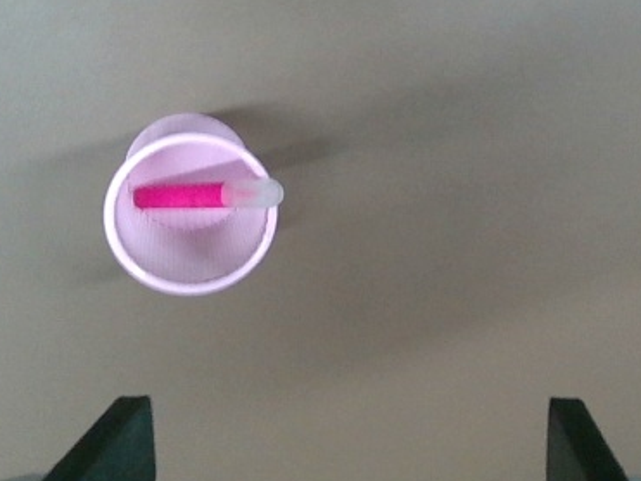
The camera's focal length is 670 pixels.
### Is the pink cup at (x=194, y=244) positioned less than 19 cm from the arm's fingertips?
no

